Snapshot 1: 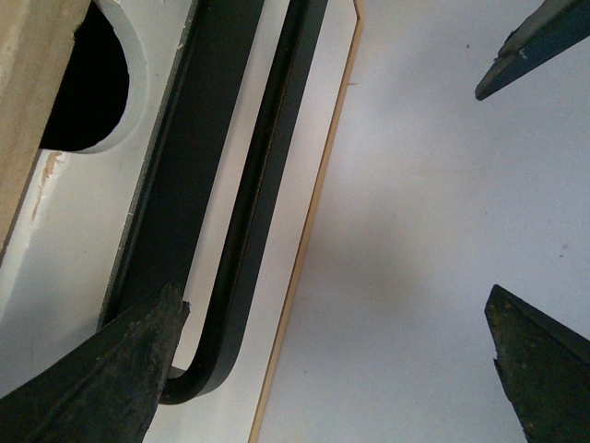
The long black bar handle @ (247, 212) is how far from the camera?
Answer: 10.5 cm
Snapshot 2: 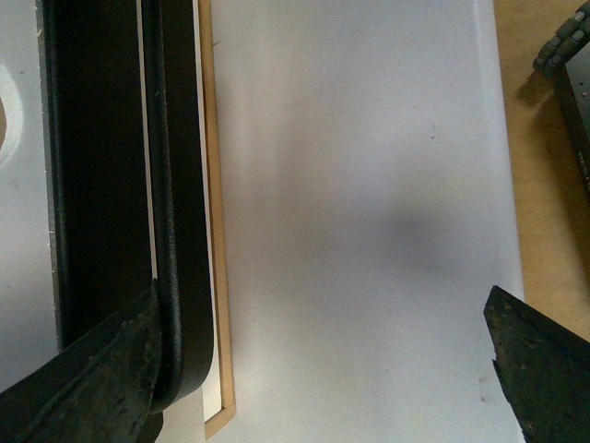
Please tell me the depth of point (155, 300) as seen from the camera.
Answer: 8.5 cm
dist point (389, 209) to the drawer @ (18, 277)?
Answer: 18.8 cm
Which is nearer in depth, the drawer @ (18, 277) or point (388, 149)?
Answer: the drawer @ (18, 277)
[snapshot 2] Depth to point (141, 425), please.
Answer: 8.4 cm
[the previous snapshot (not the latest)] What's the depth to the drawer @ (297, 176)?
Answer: 24.0 cm
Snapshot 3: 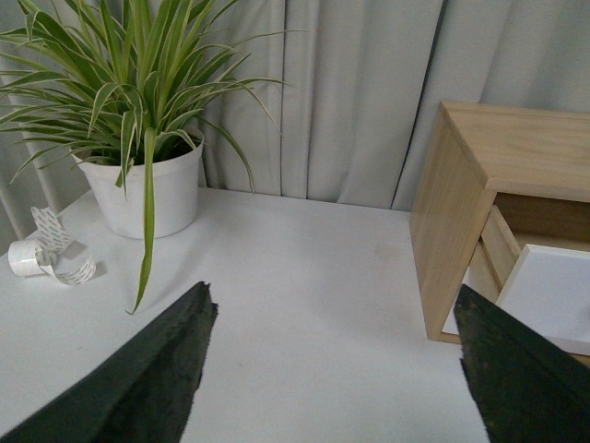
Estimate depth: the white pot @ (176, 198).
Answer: 55.0 cm
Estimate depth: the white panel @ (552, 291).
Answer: 26.4 cm
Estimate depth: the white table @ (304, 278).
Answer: 52.1 cm
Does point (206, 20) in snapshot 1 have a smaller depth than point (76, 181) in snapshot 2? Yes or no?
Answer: no
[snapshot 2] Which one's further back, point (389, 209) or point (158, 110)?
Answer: point (389, 209)
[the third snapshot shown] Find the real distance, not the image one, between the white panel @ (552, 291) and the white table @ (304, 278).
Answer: 31.1 cm
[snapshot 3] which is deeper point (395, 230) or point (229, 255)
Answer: point (395, 230)
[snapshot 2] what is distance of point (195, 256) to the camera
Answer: 9.8 cm
